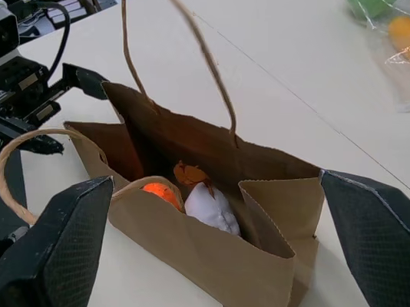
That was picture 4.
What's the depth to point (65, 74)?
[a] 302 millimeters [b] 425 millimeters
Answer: a
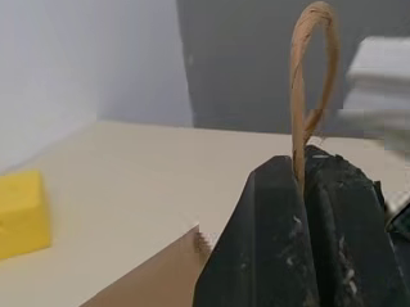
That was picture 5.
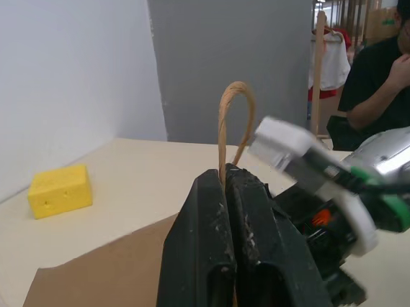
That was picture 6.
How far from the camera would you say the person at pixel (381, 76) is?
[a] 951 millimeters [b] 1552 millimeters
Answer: a
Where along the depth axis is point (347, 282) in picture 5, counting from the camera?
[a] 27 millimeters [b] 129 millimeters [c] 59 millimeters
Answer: c
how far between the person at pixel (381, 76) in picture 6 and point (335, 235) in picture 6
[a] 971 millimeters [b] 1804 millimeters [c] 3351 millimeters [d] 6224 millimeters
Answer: a
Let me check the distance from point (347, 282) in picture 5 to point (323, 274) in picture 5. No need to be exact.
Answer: 6 millimeters
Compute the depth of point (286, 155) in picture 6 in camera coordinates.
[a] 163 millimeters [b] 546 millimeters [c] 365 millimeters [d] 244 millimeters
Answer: a
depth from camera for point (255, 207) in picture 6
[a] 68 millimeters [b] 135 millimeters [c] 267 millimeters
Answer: a
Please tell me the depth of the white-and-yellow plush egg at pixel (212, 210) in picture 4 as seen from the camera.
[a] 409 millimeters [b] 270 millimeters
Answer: b
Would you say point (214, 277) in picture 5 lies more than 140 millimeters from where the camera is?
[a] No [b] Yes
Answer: a
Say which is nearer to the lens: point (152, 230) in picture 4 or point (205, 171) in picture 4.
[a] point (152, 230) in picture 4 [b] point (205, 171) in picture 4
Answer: a
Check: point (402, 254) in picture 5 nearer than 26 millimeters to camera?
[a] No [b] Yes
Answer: a
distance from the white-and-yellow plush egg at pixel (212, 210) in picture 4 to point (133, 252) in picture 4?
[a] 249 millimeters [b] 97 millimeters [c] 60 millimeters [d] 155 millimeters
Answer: b
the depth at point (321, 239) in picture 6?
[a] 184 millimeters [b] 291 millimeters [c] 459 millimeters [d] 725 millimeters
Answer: a
